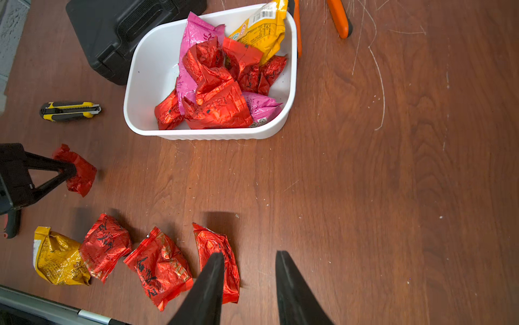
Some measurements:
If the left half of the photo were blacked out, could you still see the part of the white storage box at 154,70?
no
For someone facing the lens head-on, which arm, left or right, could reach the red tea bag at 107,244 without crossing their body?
right
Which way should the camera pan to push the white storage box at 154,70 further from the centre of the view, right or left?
right
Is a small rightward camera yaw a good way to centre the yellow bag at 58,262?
no
